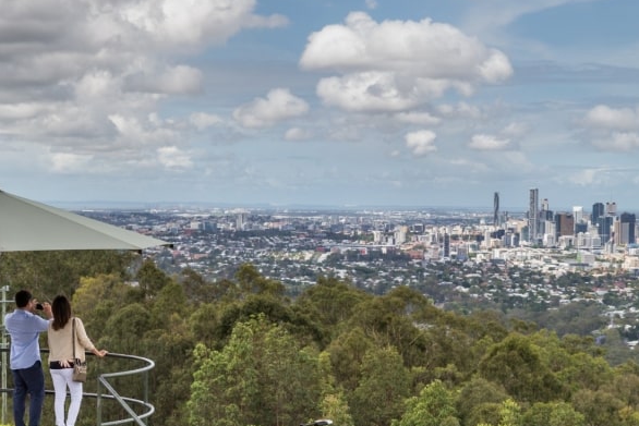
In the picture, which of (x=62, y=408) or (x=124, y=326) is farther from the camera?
(x=124, y=326)

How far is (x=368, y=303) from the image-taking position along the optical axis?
58930 millimetres

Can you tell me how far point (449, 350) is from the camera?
5841 centimetres

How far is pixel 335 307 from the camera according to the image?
63.3m

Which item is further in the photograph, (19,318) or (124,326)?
(124,326)

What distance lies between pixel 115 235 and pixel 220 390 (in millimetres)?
33587

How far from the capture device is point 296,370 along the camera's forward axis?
44.4 meters

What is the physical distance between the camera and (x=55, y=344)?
12.0 metres

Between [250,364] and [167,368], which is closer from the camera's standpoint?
[250,364]

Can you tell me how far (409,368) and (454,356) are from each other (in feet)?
11.4

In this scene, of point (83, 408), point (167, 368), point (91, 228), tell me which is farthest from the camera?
point (167, 368)

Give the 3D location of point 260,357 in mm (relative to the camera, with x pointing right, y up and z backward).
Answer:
(-2620, -6397, -44571)

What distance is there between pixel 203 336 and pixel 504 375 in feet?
52.4

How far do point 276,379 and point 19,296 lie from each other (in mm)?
32894

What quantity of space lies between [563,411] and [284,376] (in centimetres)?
1316

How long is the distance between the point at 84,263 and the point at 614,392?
1330 inches

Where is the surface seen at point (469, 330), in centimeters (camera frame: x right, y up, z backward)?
(936, -738, -6380)

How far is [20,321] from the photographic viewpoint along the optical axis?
11.9 m

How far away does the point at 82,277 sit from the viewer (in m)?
64.3

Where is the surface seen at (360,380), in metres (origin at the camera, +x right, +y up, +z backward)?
(2.03, -8.37, -50.50)

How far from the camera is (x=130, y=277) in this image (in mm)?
66984

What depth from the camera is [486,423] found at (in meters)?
45.7

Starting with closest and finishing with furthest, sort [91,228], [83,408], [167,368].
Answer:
[91,228], [83,408], [167,368]
